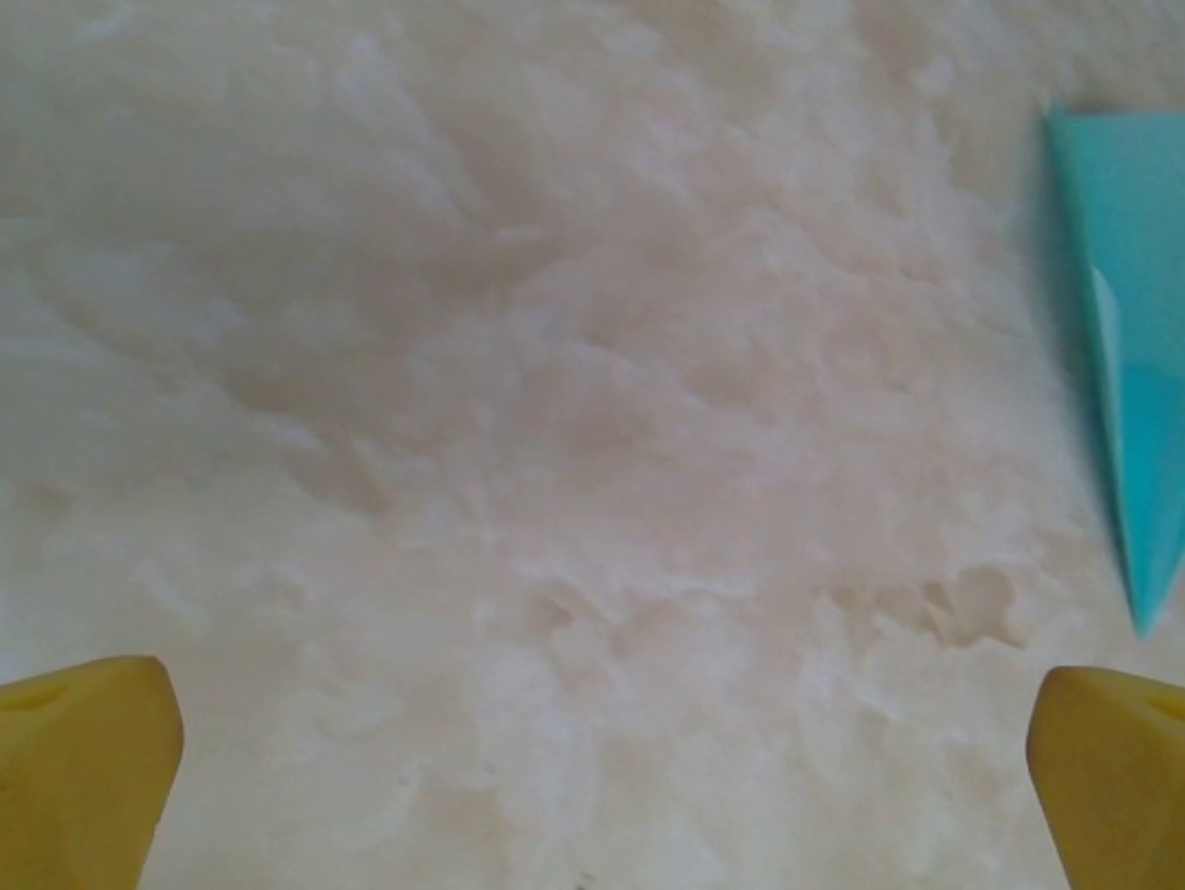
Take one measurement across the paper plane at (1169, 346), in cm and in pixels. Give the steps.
Real size ≈ 18.4 cm
Opposite edges: (1167, 597), (1172, 114)
Size in pixels = sqrt((1172 - 1167)^2 + (597 - 114)^2) = 483 px
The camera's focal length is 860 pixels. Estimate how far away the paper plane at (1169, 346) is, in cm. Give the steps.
Depth = focal length * real size / size in pixels = 860 * 18.4 / 483 = 32.8 cm
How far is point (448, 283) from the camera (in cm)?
23.8
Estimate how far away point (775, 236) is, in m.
0.287
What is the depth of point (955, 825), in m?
0.260
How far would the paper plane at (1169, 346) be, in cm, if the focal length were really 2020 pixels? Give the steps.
Depth = focal length * real size / size in pixels = 2020 * 18.4 / 483 = 77.0 cm
